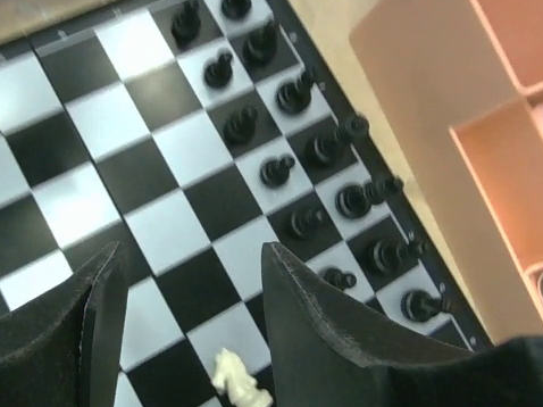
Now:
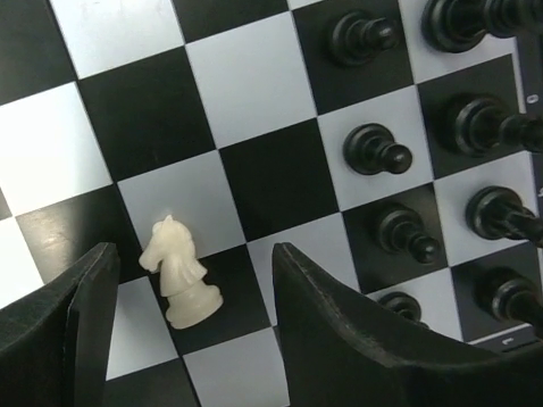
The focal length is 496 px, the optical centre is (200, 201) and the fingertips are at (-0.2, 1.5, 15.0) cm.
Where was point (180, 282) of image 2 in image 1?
[241, 389]
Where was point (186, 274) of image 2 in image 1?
[244, 382]
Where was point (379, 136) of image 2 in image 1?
[334, 271]
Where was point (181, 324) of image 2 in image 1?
out of view
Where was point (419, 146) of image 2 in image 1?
[358, 273]
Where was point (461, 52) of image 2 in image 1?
[362, 217]
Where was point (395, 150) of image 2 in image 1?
[345, 276]
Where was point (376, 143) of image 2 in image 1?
[333, 275]
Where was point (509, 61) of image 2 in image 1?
[389, 217]
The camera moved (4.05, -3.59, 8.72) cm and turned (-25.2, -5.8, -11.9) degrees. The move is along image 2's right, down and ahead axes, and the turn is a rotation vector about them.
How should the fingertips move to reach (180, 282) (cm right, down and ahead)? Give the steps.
Same point in image 1: (241, 389)
Lens distortion: small
Corrected for the turn = (241, 389) rotated by (25.2, 5.8, 11.9) degrees = (273, 174)
Shift in y = 174 - 282 = -108 px
Pixels from centre = 174 - 201 = -27 px
Depth = (focal length * move down - pixels from centre * move ahead) / shift = (496 * (-3.59) - (-27) * 8.72) / (-108) = (-1780.64 - (-235.44)) / (-108) = -1545.2 / (-108) = 14.3 cm
Right of the camera = (x - centre x) * depth / focal length = (180 - 200) * 14.3 / 496 = -0.6 cm
Down from the camera = (y - centre y) * depth / focal length = (282 - 201) * 14.3 / 496 = 2.3 cm
Offset = (right, down, depth) - fingertips = (-0.6, 2.3, 14.3) - (-0.2, 1.5, 15.0) = (-0.4, 0.8, -0.7) cm
Between the fingers? yes
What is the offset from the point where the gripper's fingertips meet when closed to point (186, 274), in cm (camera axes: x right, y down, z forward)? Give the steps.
Same point in image 1: (244, 382)
Lens distortion: small
Corrected for the turn = (244, 382) rotated by (25.2, 5.8, 11.9) degrees = (277, 168)
Shift in y = 168 - 274 = -106 px
Pixels from centre = 168 - 201 = -33 px
Depth = (focal length * move down - pixels from centre * move ahead) / shift = (496 * (-3.59) - (-33) * 8.72) / (-106) = (-1780.64 - (-287.76)) / (-106) = -1492.88 / (-106) = 14.1 cm
Right of the camera = (x - centre x) * depth / focal length = (186 - 200) * 14.1 / 496 = -0.4 cm
Down from the camera = (y - centre y) * depth / focal length = (274 - 201) * 14.1 / 496 = 2.1 cm
Offset = (right, down, depth) - fingertips = (-0.4, 2.1, 14.1) - (-0.2, 1.5, 15.0) = (-0.2, 0.6, -0.9) cm
Between the fingers? yes
